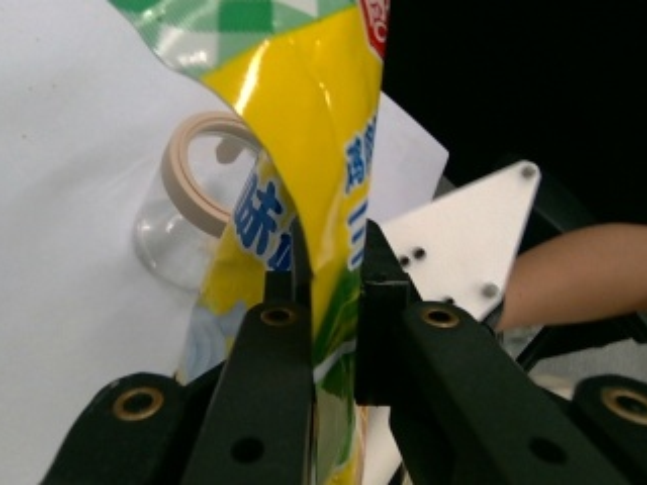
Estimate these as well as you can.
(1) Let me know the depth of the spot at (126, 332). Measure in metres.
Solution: Somewhere near 0.257 metres.
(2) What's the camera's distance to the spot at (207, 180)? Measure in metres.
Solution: Close to 0.343 metres.
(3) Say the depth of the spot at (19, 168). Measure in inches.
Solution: Approximately 10.4 inches.
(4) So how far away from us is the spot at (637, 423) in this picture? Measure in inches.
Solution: Estimated at 2.2 inches.
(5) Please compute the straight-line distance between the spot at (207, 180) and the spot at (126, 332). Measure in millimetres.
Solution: Around 137 millimetres, point to point.
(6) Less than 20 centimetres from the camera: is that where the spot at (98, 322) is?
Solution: No.
